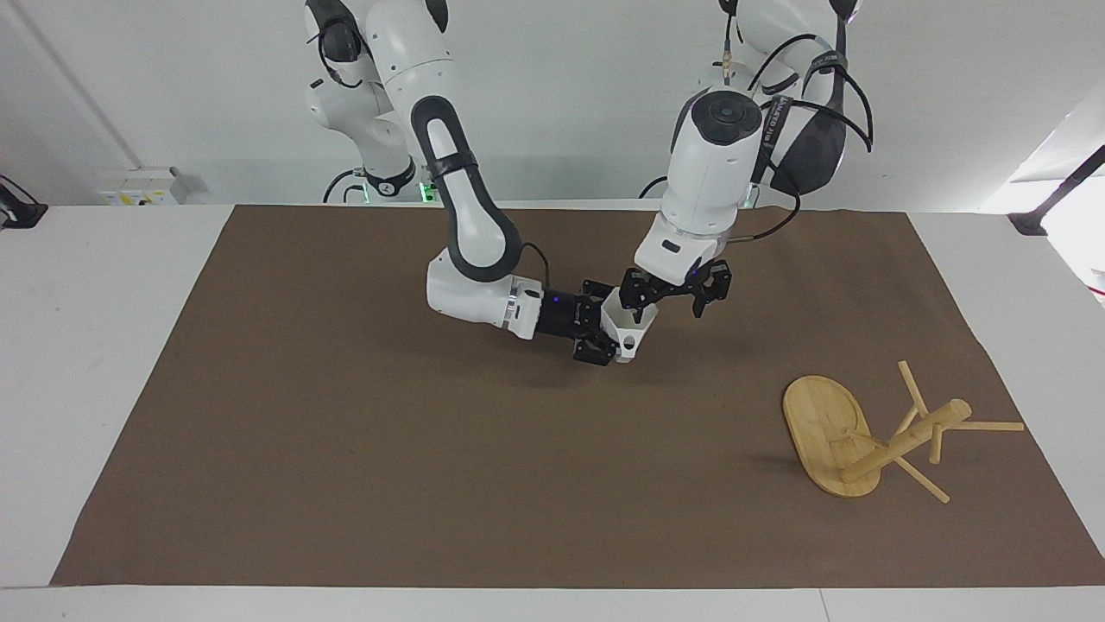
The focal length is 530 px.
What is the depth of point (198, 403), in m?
0.941
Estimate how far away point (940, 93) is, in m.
1.733
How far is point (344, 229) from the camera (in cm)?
119.8
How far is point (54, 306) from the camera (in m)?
1.048
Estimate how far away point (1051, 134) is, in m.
1.876
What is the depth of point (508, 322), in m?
0.821
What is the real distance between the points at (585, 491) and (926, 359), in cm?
71.4
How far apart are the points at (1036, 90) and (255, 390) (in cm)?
241.6
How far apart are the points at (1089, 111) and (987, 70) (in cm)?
50.7
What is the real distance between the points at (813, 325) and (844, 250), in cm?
24.4
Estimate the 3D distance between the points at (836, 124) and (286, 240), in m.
1.076
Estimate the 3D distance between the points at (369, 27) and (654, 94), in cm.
114.4
